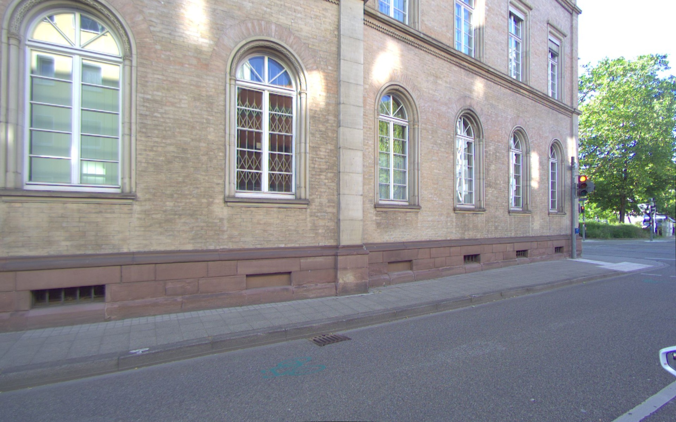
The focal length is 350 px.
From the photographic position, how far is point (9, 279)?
456 cm

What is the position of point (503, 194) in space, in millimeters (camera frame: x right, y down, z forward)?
(5361, -593, 11409)

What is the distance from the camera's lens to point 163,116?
548cm

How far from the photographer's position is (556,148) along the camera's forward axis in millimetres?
14190

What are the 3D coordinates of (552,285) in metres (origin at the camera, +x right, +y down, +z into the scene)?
(5.29, 1.72, 8.66)

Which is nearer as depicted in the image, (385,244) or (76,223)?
(76,223)

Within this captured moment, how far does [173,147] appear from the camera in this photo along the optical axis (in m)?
5.55

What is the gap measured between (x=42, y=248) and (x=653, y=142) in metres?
36.2

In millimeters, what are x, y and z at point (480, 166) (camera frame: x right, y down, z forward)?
(4280, -1370, 10582)

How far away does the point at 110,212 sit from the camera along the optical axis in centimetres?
515

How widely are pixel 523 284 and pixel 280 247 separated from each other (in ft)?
18.9

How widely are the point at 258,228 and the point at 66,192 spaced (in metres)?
2.79

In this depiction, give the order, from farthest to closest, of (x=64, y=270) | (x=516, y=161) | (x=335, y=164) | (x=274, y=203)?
1. (x=516, y=161)
2. (x=335, y=164)
3. (x=274, y=203)
4. (x=64, y=270)

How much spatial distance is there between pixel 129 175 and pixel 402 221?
5.76m

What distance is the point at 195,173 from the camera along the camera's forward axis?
5746mm

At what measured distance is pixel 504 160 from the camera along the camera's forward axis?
37.6ft

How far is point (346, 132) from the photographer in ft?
23.0

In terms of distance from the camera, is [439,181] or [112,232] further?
[439,181]

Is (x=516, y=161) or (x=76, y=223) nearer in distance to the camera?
(x=76, y=223)

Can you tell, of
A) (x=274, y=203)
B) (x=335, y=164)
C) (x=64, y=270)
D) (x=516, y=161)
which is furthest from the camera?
(x=516, y=161)

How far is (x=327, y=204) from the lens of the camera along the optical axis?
6893 millimetres

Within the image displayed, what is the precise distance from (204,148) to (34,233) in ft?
8.37

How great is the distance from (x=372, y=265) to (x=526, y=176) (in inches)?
311
